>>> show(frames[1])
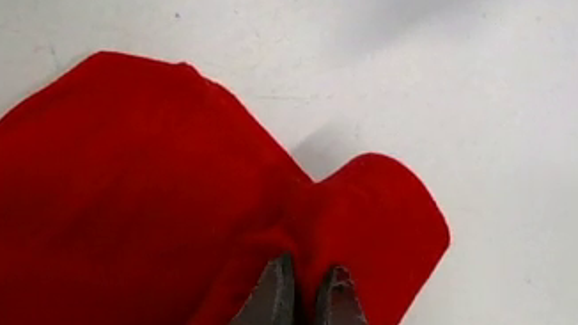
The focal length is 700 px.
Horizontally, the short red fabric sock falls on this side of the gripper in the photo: left
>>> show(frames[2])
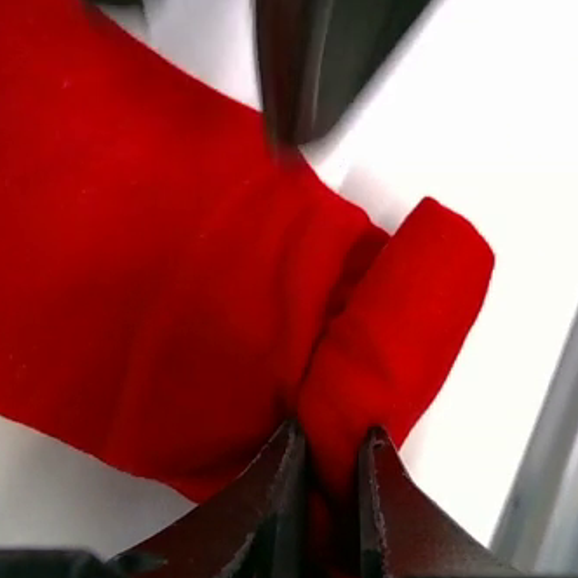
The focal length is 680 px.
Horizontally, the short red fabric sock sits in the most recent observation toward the left.
